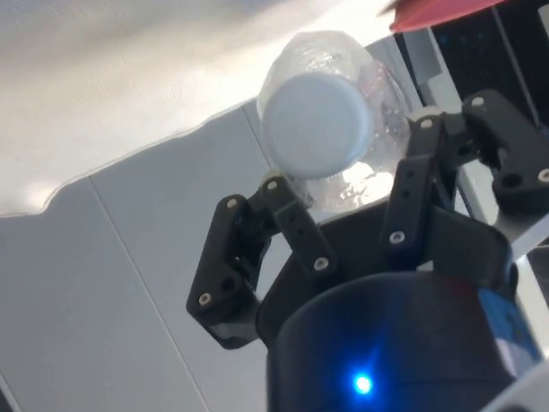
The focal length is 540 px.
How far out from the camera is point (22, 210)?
640mm

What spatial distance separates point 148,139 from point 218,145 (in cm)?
56.9

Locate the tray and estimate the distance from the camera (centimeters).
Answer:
[451,6], 50.9 centimeters

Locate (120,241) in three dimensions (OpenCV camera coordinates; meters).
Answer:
(-0.318, 0.074, 1.128)

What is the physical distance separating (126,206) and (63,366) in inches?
13.79

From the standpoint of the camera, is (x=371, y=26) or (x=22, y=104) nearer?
(x=22, y=104)

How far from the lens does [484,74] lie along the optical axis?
7.456 feet

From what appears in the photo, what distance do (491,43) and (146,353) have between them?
5.856 ft

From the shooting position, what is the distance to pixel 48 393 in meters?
1.12

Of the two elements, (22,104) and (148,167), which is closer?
(22,104)

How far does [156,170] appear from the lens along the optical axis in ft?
3.71

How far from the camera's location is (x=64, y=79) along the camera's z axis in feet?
0.73

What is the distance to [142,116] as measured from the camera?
0.41m

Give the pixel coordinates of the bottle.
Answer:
(331, 124)

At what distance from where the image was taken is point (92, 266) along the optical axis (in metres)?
1.12

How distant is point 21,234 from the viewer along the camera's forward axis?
3.533 ft

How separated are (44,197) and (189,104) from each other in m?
0.27

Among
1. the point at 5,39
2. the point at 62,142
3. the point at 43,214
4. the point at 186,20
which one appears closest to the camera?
the point at 5,39

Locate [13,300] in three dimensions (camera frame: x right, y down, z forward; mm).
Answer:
(-514, 186, 1084)
